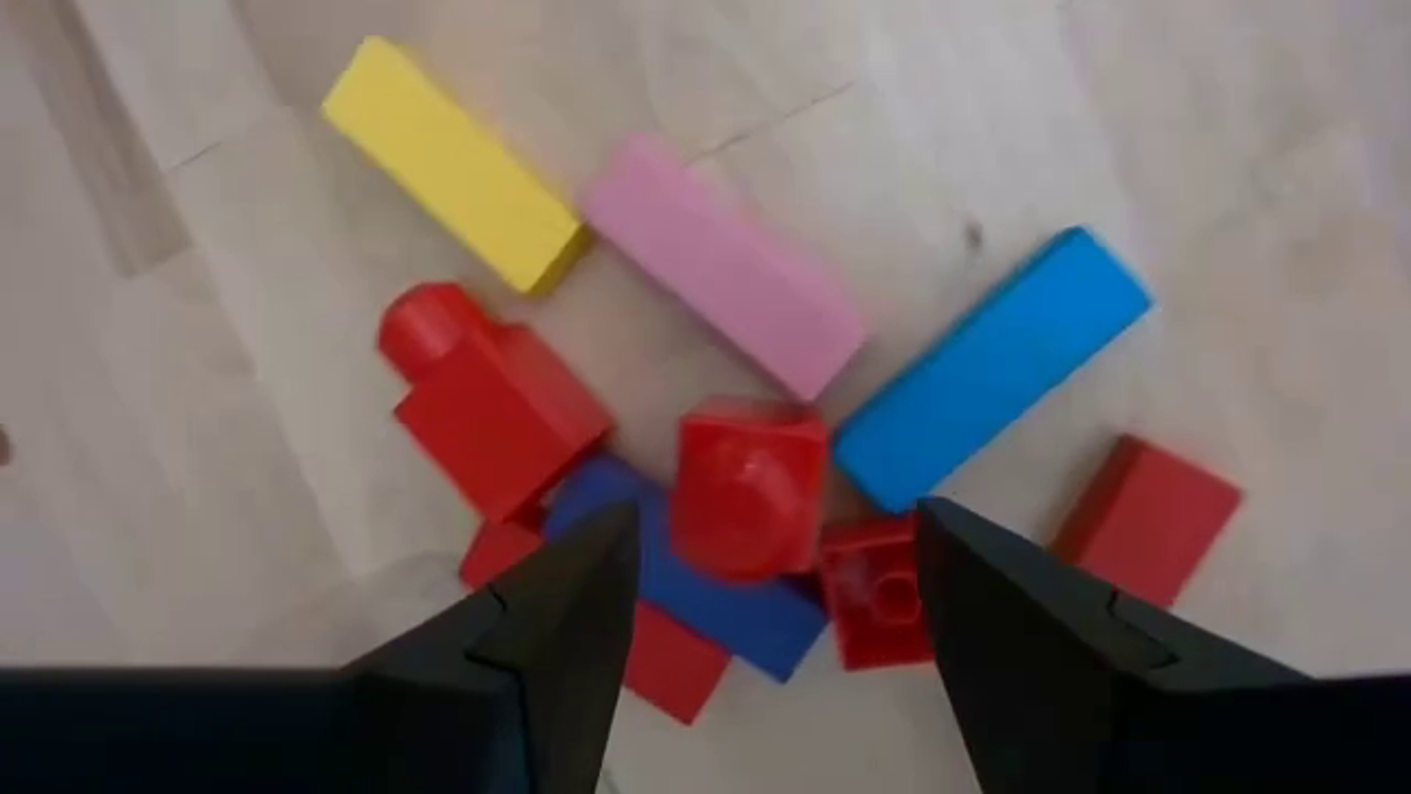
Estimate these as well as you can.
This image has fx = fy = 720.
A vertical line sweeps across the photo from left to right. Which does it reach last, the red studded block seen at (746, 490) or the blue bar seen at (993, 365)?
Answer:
the blue bar
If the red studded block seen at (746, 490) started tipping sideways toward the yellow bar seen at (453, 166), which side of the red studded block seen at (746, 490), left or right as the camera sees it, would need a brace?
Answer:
left
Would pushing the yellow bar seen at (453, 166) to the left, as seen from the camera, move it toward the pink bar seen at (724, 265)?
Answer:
no
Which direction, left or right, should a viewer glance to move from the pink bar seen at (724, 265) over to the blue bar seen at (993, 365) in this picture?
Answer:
right
